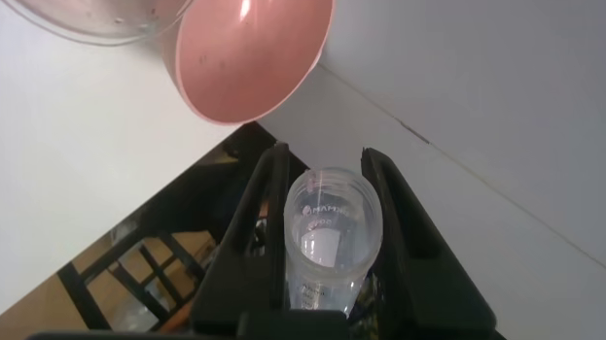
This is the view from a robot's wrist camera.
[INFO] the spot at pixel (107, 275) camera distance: 29.9 inches
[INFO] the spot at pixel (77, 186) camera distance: 11.3 inches
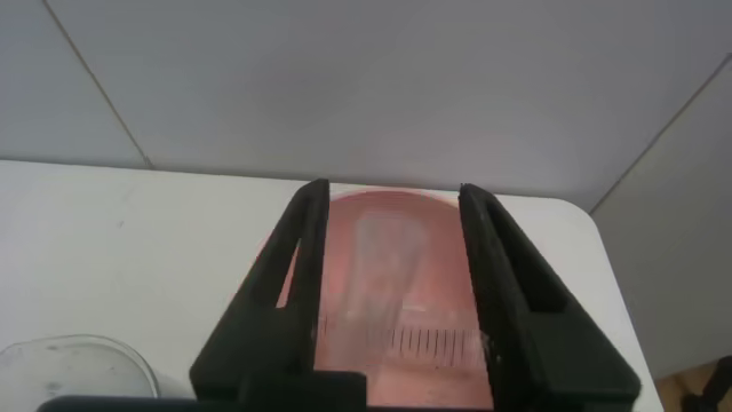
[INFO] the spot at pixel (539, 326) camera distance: 3.3 inches
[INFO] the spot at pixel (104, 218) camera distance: 11.7 inches
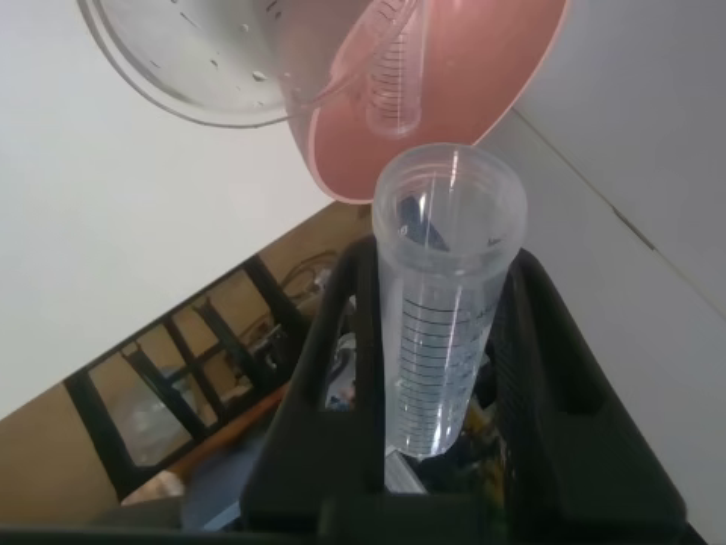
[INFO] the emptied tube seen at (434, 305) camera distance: 4.3 inches
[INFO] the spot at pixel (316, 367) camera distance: 3.5 inches
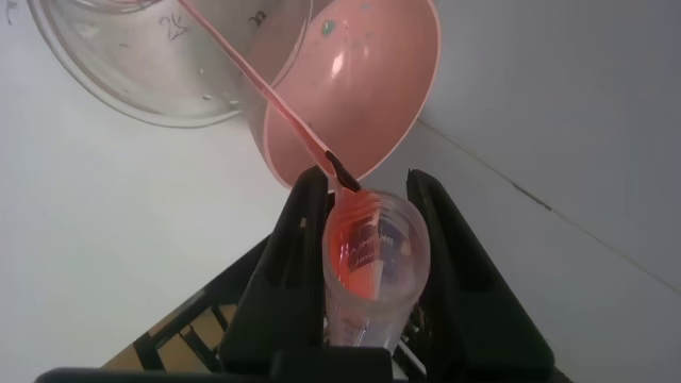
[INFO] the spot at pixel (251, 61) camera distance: 8.6 inches
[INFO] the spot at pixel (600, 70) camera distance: 9.4 inches
